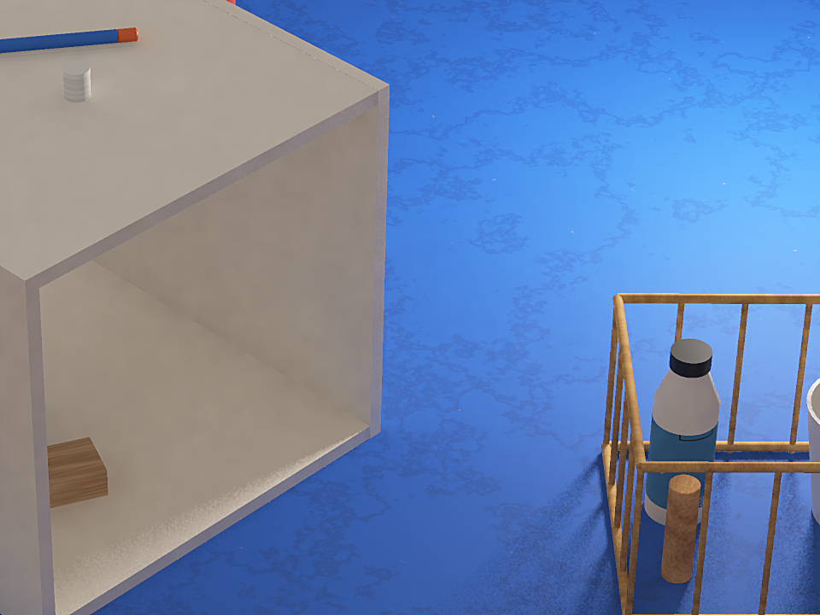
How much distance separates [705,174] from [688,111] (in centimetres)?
10.1

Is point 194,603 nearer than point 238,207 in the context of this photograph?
Yes

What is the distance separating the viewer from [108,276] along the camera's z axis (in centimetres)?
257.9

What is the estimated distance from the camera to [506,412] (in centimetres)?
246.5

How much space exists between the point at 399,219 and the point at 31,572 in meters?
0.590

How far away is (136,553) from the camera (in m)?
2.300

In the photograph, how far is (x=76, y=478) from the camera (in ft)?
7.654

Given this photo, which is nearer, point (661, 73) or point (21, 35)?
point (21, 35)

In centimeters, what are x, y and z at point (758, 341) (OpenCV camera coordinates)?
(27.5, 2.7, 255.0)

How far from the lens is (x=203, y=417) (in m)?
2.432

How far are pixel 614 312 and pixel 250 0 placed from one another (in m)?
0.751

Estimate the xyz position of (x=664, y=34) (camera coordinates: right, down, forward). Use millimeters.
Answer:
(232, -248, 2932)

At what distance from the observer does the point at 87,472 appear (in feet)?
7.667

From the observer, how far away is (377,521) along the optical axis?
2.355 meters

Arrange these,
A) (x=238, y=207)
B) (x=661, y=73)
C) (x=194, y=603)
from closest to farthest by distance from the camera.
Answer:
(x=194, y=603) → (x=238, y=207) → (x=661, y=73)

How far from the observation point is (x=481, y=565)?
2317 mm

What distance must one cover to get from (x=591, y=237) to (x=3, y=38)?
1.918 feet

